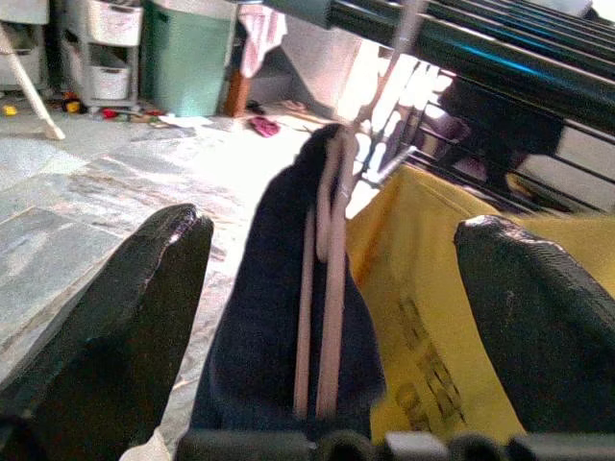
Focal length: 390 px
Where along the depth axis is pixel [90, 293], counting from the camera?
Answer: 6cm
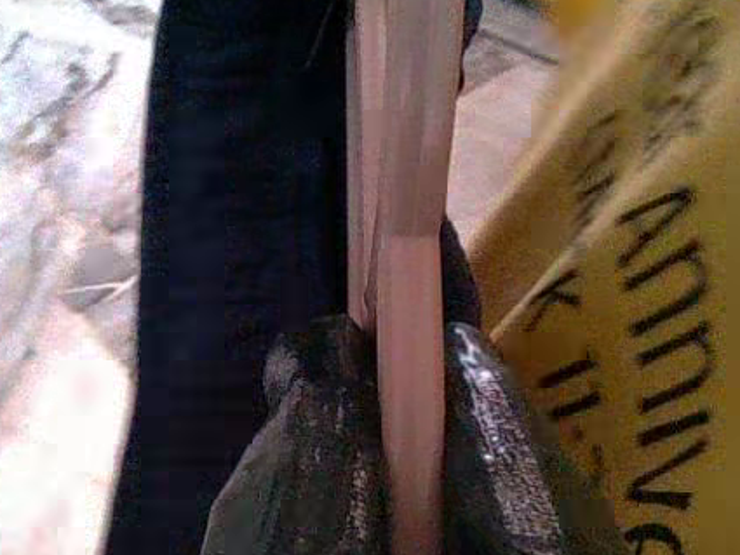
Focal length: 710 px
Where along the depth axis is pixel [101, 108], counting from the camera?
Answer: 103cm
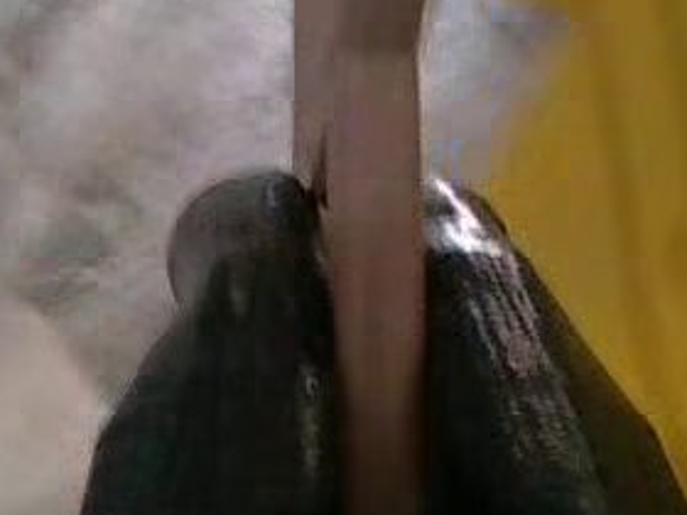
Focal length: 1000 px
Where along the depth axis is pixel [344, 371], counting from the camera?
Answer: 7cm
